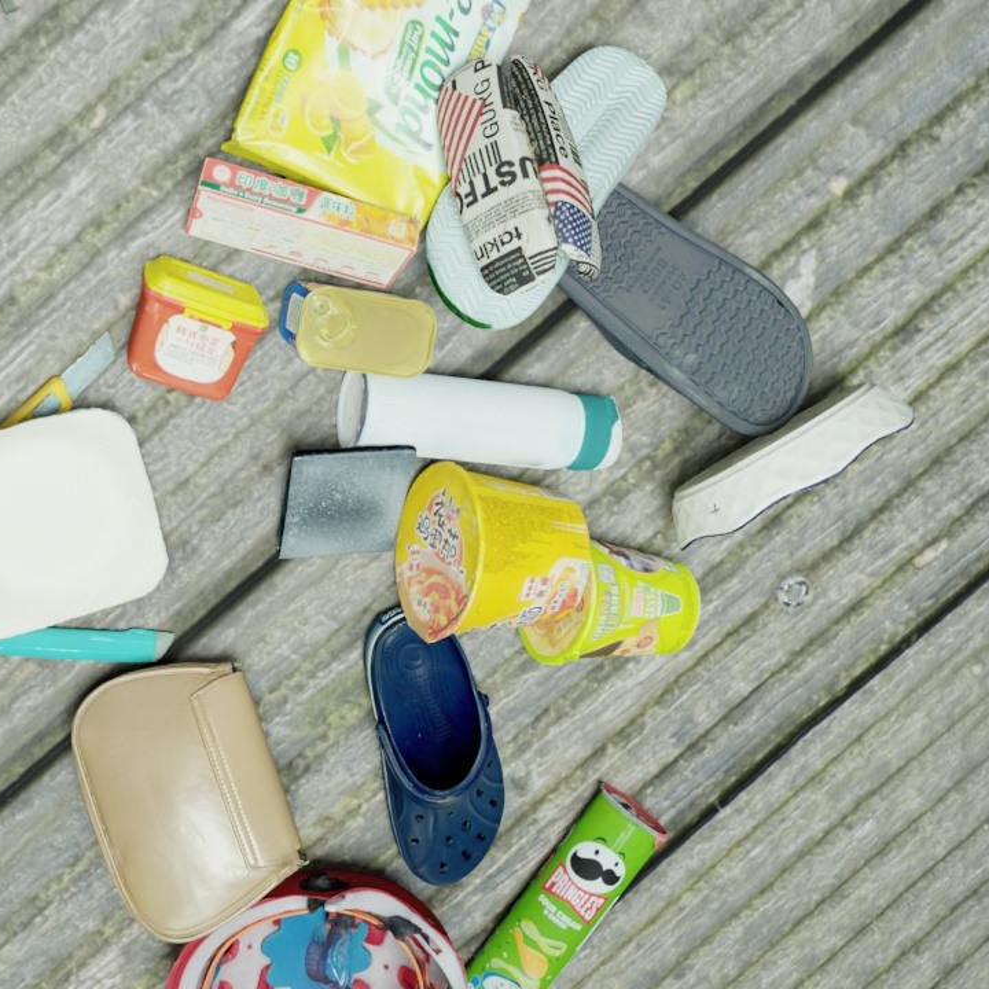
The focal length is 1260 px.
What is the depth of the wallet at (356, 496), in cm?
97.4
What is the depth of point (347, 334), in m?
0.902
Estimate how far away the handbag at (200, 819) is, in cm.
97.6
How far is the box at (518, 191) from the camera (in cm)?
85.6
